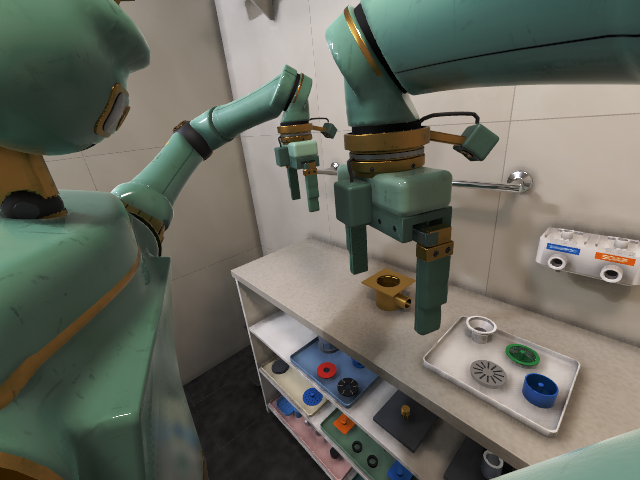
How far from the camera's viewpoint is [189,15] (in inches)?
47.44

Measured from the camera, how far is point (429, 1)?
12.5 centimetres

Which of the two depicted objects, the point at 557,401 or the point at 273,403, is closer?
the point at 557,401

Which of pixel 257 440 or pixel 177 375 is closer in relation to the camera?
pixel 177 375

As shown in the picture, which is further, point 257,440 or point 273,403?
point 273,403

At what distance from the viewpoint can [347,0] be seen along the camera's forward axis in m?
0.803

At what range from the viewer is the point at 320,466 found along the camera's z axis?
3.560ft

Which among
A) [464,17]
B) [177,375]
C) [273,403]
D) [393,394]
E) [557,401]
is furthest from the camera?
[273,403]

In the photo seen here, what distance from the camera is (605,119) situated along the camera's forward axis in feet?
1.696

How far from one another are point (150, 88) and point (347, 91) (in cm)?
128.0

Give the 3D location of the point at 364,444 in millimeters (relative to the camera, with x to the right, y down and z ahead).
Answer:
(141, 647, 920)

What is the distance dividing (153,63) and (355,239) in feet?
4.243

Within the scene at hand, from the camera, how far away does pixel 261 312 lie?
1.197 meters

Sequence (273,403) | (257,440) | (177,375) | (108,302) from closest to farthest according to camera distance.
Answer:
(108,302), (177,375), (257,440), (273,403)

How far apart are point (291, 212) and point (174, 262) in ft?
1.999

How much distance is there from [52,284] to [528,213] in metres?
0.793

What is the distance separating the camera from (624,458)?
15 mm

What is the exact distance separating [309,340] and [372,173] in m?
0.941

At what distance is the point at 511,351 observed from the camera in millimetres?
592

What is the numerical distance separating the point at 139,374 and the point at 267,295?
69.4 cm

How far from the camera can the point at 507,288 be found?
73.9cm

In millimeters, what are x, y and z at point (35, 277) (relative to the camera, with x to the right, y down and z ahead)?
(-162, 21, 165)

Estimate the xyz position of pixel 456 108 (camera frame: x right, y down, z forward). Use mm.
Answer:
(324, -312, 689)
